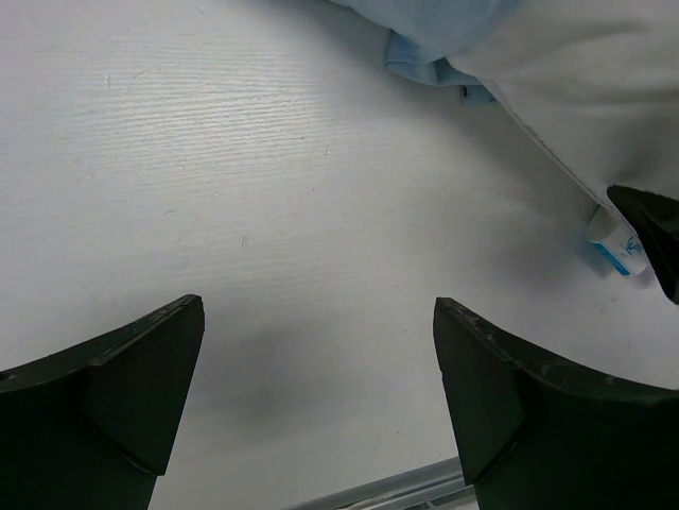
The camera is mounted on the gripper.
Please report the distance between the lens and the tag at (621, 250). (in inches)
12.8 in.

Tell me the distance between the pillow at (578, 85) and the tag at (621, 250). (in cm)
17.4 cm.

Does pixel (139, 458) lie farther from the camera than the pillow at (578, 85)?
Nope.

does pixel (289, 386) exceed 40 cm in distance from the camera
Nope.

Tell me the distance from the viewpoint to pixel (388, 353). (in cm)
31.4 cm.

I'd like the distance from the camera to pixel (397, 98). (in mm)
290 mm.

